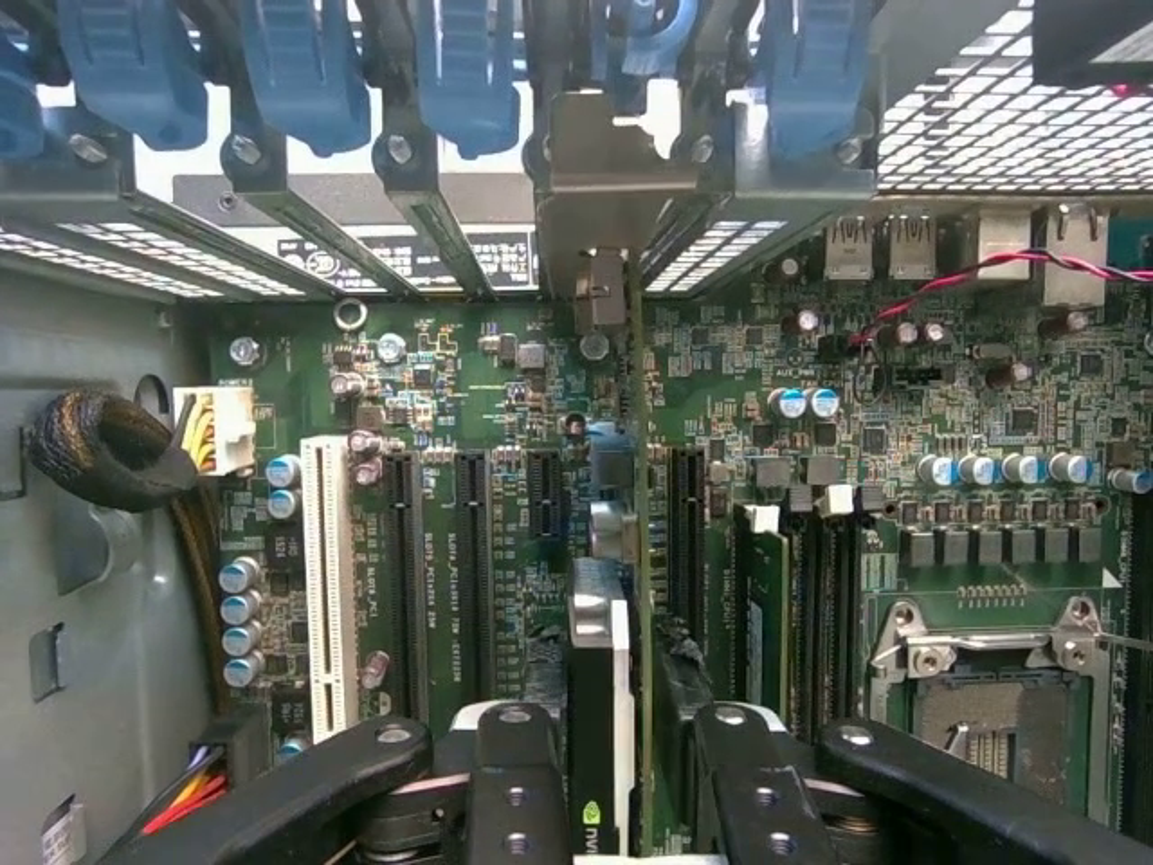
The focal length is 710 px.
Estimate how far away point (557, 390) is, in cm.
20.7
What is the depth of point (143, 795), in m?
0.177
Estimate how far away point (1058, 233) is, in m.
0.179
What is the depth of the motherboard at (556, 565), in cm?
21.2
